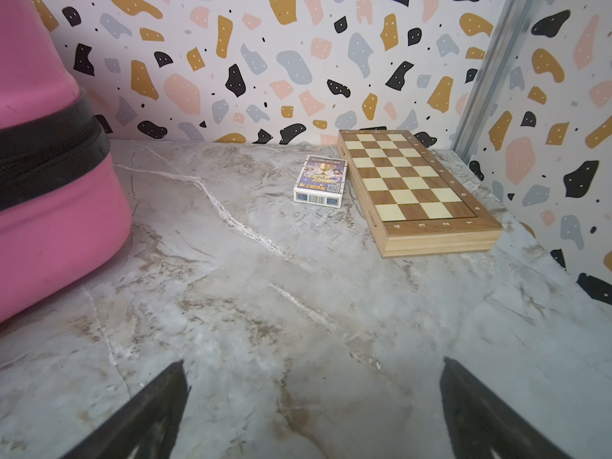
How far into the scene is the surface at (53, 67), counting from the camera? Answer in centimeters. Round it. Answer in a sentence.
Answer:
The surface at (53, 67) lies at roughly 17cm from the camera.
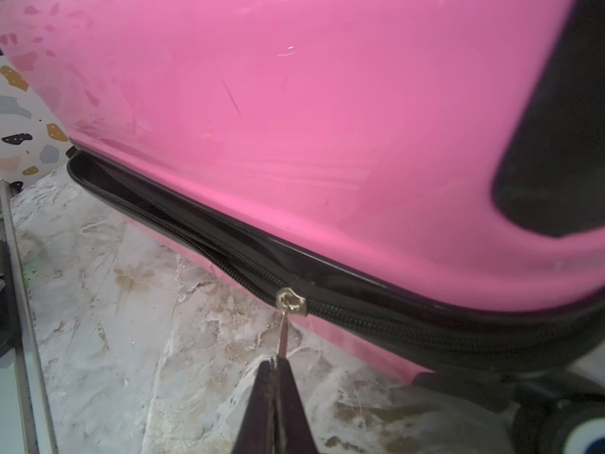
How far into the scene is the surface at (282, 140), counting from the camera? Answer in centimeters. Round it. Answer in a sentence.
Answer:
The surface at (282, 140) lies at roughly 7cm from the camera.
